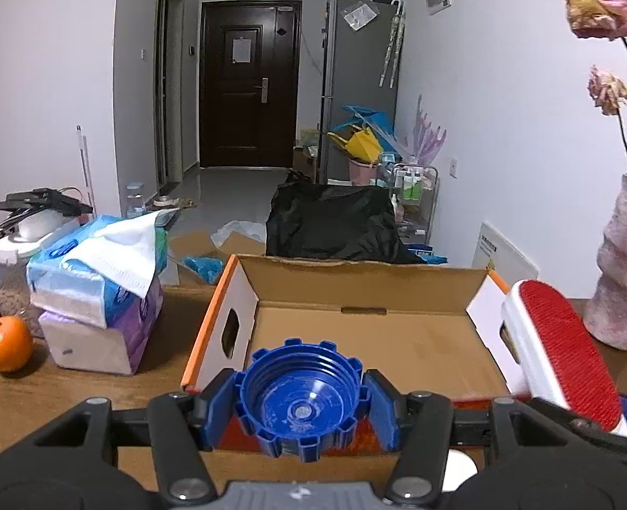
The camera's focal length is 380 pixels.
Comparing how far the cardboard box at pixel 370,324 and the blue cap at pixel 302,400 are from the camera, the farther is the cardboard box.
Looking at pixel 196,11 and pixel 354,142, the one further back is pixel 196,11.
From the lens, pixel 393,80 is about 8.8 ft away.
Between pixel 144,186 and pixel 233,115, the one lying at greater depth is pixel 233,115.
